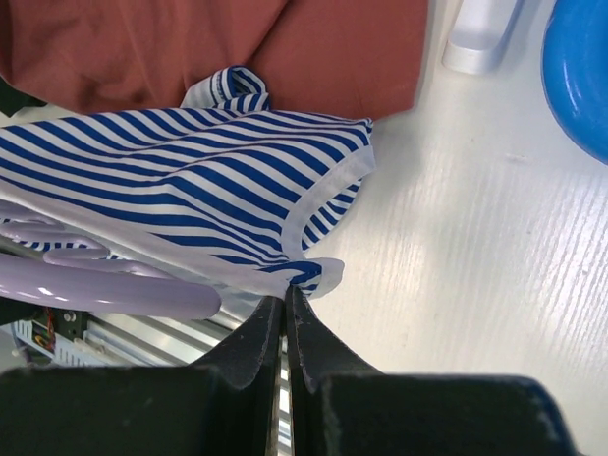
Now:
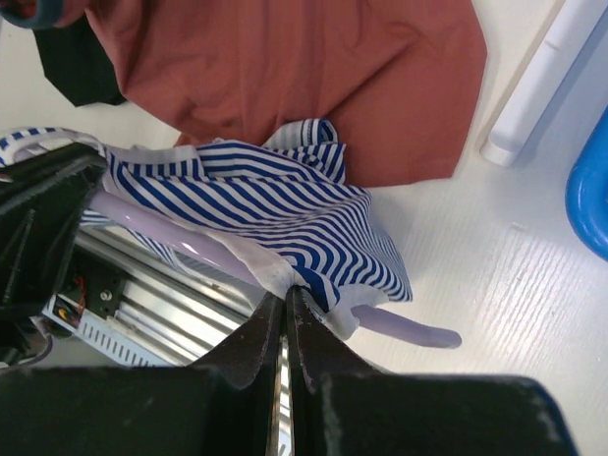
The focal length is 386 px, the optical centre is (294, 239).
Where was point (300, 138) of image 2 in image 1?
[211, 96]
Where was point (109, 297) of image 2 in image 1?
[73, 318]
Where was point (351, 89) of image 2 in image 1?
[268, 21]
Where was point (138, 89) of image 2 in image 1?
[27, 77]
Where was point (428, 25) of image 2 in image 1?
out of view
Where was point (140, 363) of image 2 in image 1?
hidden
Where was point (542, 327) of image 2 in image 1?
[573, 295]
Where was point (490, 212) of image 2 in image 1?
[474, 146]
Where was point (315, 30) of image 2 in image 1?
out of view
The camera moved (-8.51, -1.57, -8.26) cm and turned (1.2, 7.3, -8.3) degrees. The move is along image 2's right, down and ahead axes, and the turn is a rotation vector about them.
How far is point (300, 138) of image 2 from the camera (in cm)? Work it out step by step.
In image 1: (211, 96)
Lens distortion: small
Without the rotation = (211, 96) rotated by (-1.2, -7.3, 8.3) degrees = (181, 86)
Disparity in x = 181 - 300 = -119 px
Pixels from centre = 181 - 294 = -113 px
Depth = (focal length * move right - pixels from centre * move ahead) / disparity = (386 * (-8.51) - (-113) * (-8.26)) / (-119) = (-3284.86 - 933.38) / (-119) = -4218.24 / (-119) = 35.4 cm
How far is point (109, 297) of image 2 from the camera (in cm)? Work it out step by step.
In image 1: (73, 318)
Lens distortion: small
Without the rotation = (73, 318) rotated by (-1.2, -7.3, 8.3) degrees = (-10, 294)
Disparity in x = -10 - 109 = -119 px
Pixels from centre = -10 - 294 = -304 px
Depth = (focal length * move right - pixels from centre * move ahead) / disparity = (386 * (-8.51) - (-304) * (-8.26)) / (-119) = (-3284.86 - 2511.04) / (-119) = -5795.9 / (-119) = 48.7 cm
